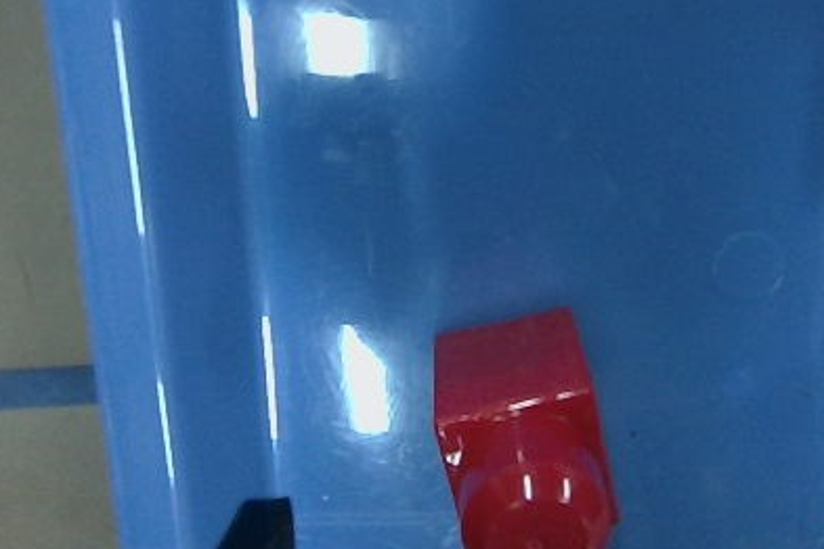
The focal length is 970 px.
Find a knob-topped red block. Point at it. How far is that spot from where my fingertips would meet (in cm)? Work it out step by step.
Where the fingertips would meet: pixel (586, 513), depth ≈ 16.0 cm
Knob-topped red block: pixel (516, 407), depth ≈ 18.2 cm
Ahead = object depth − fingertip depth = 18.2 − 16.0 = 2.2 cm
Right of the fingertips ≈ -1.1 cm
Down from the fingertips ≈ -1.2 cm
Straight-line distance = √(ahead² + right² + down²) = √(2.2² + (-1.1)² + (-1.2)²) = 2.7 cm
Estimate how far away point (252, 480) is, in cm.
21.5
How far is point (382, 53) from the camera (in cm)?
19.8
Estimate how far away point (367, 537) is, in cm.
22.9
